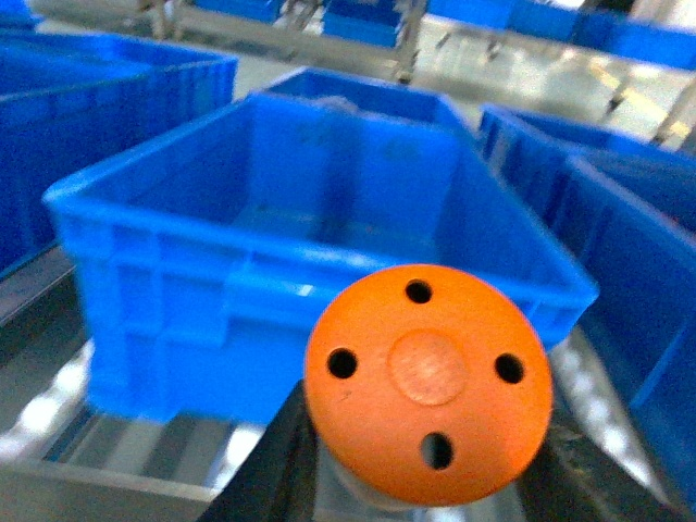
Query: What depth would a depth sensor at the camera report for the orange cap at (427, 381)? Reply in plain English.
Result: It's about 2.7 inches away.
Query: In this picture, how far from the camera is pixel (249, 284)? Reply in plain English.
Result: About 9.1 inches from the camera.
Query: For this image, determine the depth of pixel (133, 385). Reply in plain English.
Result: Close to 11.2 inches.
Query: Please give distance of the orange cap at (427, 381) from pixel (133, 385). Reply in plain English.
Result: ~10.8 inches
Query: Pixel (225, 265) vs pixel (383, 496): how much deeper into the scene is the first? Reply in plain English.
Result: 6.7 inches behind.
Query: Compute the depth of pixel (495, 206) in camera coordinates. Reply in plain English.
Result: Approximately 16.9 inches.
